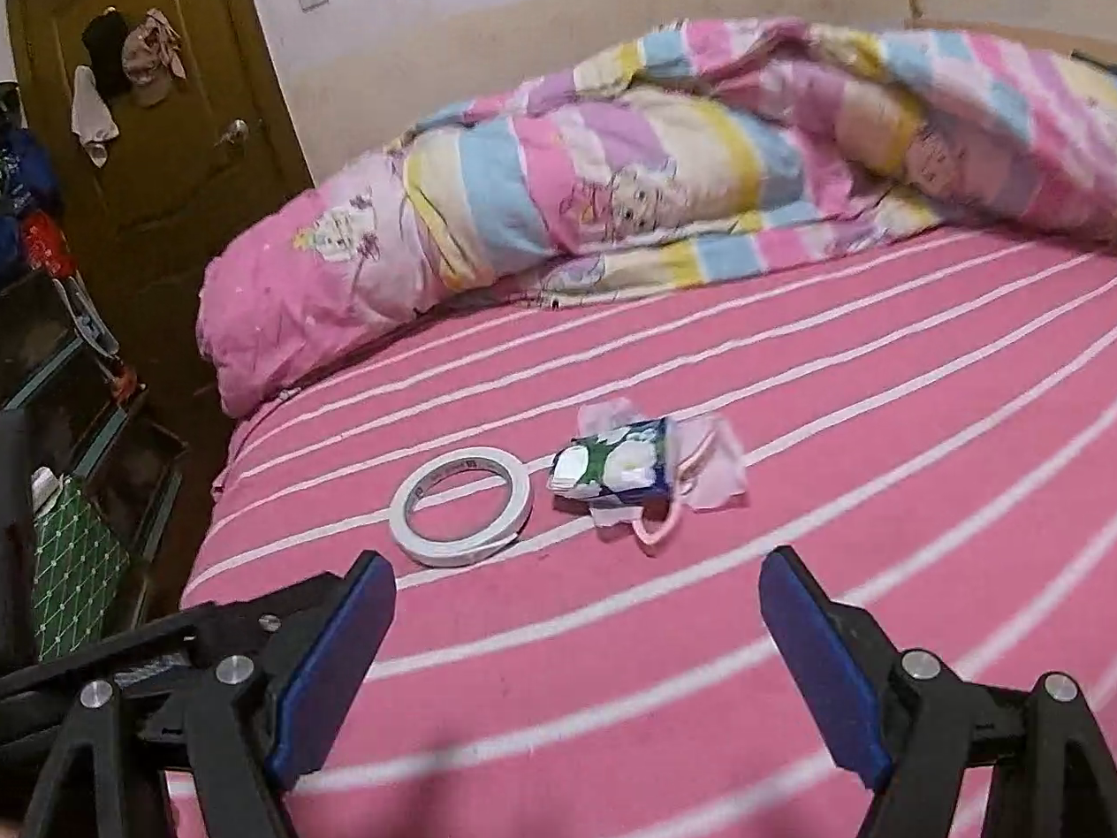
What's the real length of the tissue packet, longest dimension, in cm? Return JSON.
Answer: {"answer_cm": 8.1}
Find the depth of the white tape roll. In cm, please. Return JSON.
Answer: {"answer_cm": 32.9}
